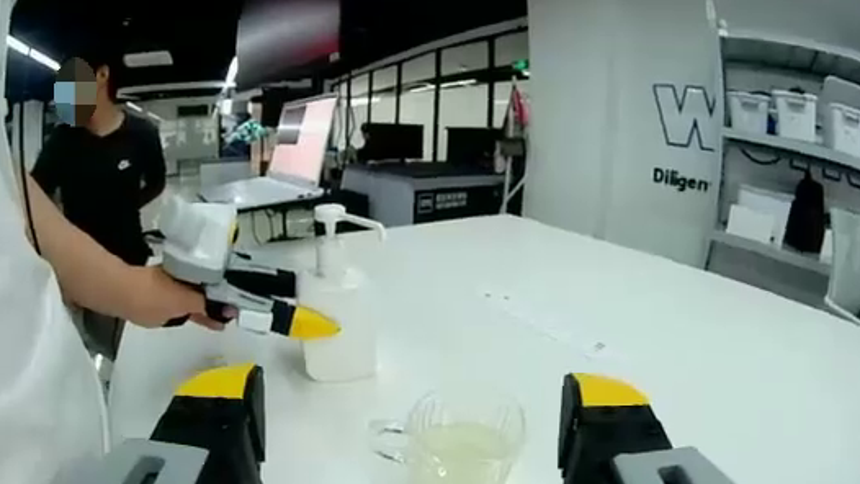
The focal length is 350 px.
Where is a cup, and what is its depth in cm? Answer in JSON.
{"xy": [455, 440], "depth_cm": 25.0}
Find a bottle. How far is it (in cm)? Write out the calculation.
Position in the image: (331, 288)
Edge pixels: (299, 291), (365, 295)
Span in pixels = √((365 − 299)² + (295 − 291)²) = 66 px
Real span ≈ 6.7 cm
Distance = focal length × real span / span in pixels = 350 × 6.7 / 66 = 35.5 cm
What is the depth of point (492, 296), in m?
0.59
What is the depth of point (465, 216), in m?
2.82
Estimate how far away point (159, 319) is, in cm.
26.1
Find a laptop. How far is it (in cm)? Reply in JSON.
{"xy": [306, 121], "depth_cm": 89.5}
